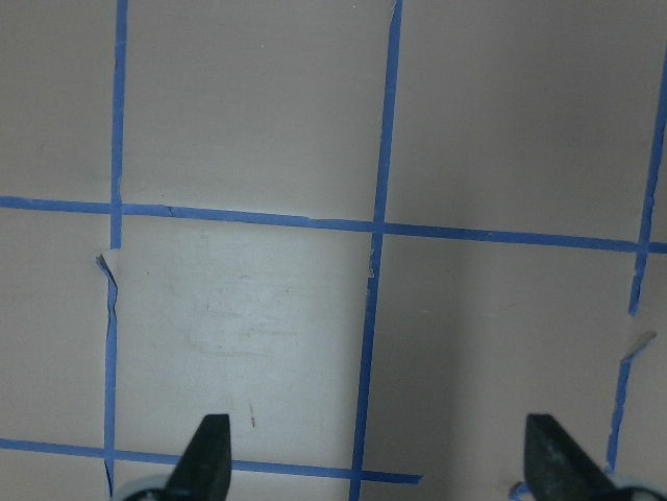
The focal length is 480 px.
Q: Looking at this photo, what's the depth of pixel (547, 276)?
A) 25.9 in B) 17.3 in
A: B
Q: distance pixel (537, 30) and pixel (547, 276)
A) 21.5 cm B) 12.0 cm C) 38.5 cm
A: A
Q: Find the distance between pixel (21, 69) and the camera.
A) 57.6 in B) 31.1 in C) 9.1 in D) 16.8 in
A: D
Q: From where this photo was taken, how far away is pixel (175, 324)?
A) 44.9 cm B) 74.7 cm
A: A
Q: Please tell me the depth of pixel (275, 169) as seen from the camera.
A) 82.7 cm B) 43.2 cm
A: B
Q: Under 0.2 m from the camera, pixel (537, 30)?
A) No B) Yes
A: A
